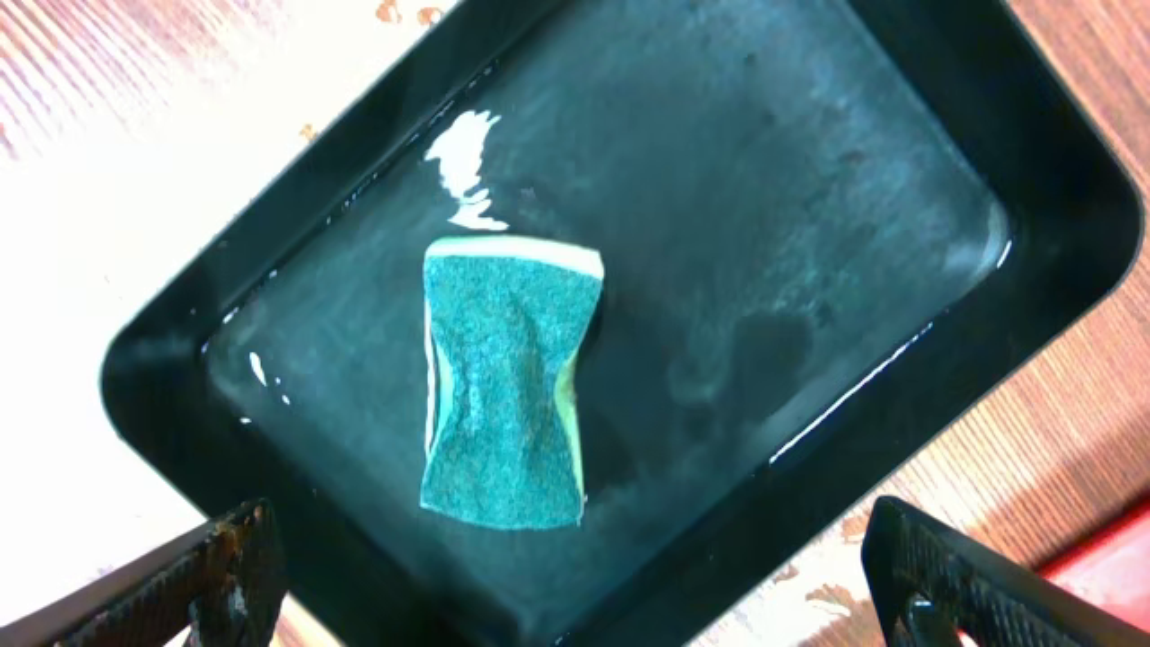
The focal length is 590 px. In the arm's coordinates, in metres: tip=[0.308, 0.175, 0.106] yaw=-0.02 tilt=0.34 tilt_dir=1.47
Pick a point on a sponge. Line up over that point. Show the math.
Sponge: pixel (509, 389)
Where the gripper would land: (566, 403)
Error right in the picture ≈ -0.017 m
Error up in the picture ≈ 0.005 m
Picture right, in the arm's axes = (cos(yaw), sin(yaw)) = (cos(-0.02), sin(-0.02)) = (1.000, -0.020)
Picture up, in the arm's axes = (-sin(yaw), cos(yaw)) = (0.020, 1.000)
Move = error right * picture right + error up * picture up = -0.017 * (1.000, -0.020) + 0.005 * (0.020, 1.000) = (-0.017, 0.005) m
Goal = tip + move = (0.308, 0.175) + (-0.017, 0.005) = (0.291, 0.180) m
Distance to move = sqrt((-0.017)^2 + 0.005^2) = 0.018 m
Lined up before moving (within 0.02 m)? 0.018 < 0.02, so yes
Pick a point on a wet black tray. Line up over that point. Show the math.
Wet black tray: pixel (809, 214)
Where the gripper would land: (566, 403)
Error right in the picture ≈ 0.086 m
Error up in the picture ≈ 0.060 m
Picture right, in the arm's axes = (cos(yaw), sin(yaw)) = (cos(-0.02), sin(-0.02)) = (1.000, -0.020)
Picture up, in the arm's axes = (-sin(yaw), cos(yaw)) = (0.020, 1.000)
Move = error right * picture right + error up * picture up = 0.086 * (1.000, -0.020) + 0.060 * (0.020, 1.000) = (0.087, 0.058) m
Goal = tip + move = (0.308, 0.175) + (0.087, 0.058) = (0.395, 0.233) m
Distance to move = sqrt(0.087^2 + 0.058^2) = 0.105 m
Lined up before moving (within 0.02 m)? 0.105 >= 0.02, so no
